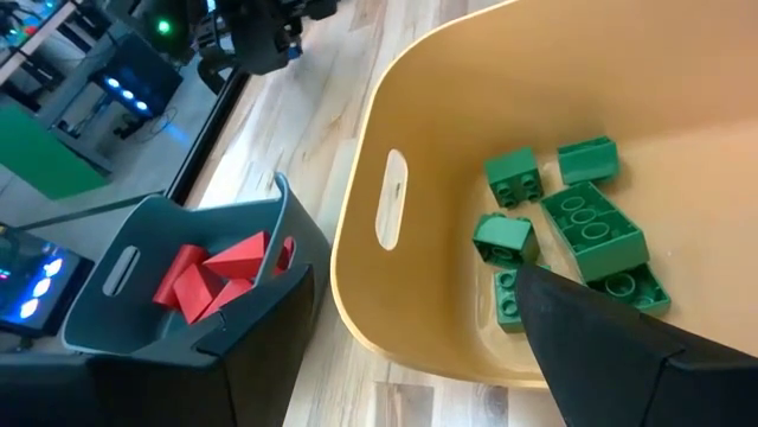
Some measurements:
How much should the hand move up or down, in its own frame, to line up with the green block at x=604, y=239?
Down 0.8 in
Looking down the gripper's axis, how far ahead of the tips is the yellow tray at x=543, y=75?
Around 5.8 in
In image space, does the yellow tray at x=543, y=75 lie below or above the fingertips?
Above
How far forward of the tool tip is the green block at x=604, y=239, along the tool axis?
Around 3.2 in
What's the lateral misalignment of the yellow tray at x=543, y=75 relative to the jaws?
Right 3.4 in
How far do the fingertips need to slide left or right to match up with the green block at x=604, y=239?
Right 4.0 in
